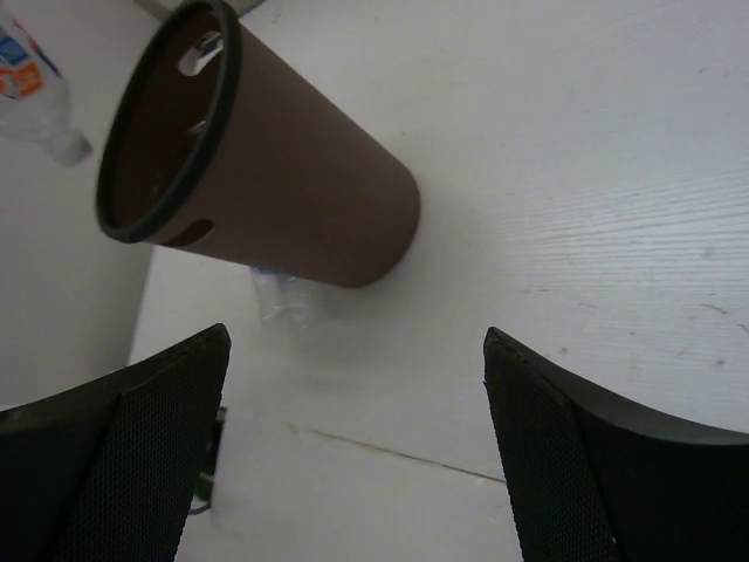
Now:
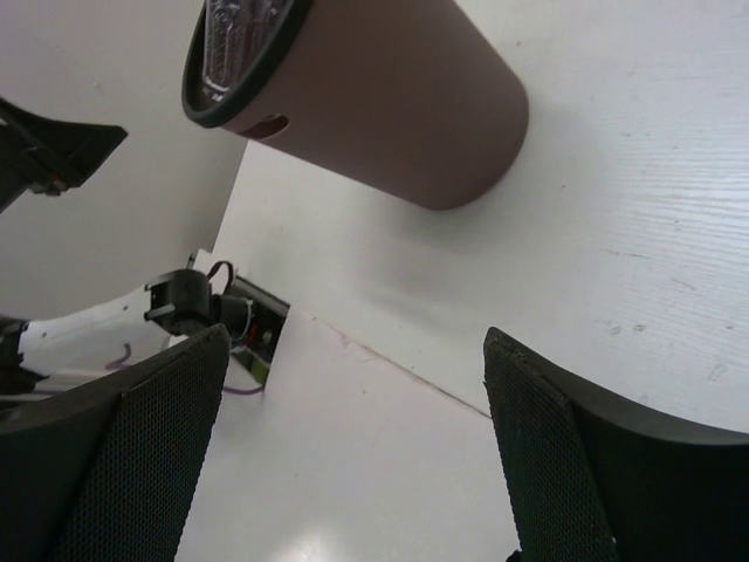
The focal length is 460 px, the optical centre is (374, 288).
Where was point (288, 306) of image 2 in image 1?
[225, 409]
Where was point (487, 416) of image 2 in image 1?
[452, 468]
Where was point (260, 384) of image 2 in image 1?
[205, 502]
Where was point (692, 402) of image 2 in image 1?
hidden
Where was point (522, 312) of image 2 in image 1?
[461, 360]
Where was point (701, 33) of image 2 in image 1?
[543, 113]
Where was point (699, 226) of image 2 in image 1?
[585, 257]
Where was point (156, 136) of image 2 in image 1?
[52, 262]
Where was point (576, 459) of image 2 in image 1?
on the gripper
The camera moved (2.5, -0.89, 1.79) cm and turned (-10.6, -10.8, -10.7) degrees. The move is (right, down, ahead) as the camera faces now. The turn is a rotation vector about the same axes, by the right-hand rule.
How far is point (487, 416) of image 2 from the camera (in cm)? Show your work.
Same point in image 1: (452, 468)
Lens distortion: small
With the camera's turn undone = (452, 468) rotated by (10.6, 10.8, 10.7) degrees = (510, 400)
Parallax in x = 510 - 487 = 23 px
Pixels from centre = 510 - 374 = 136 px
Depth = (focal length · move right - pixels from centre · move ahead) / parallax = (460 · 2.5 - 136 · 1.79) / 23 = (1150 - 243.44) / 23 = 906.56 / 23 = 39.4 cm
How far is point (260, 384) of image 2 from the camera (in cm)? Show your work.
Same point in image 1: (205, 502)
Lens distortion: small
With the camera's turn undone = (205, 502) rotated by (10.6, 10.8, 10.7) degrees = (280, 375)
Parallax in x = 280 - 260 = 20 px
Pixels from centre = 280 - 374 = -94 px
Depth = (focal length · move right - pixels from centre · move ahead) / parallax = (460 · 2.5 - (-94) · 1.79) / 20 = (1150 - (-168.26)) / 20 = 1318.26 / 20 = 65.9 cm
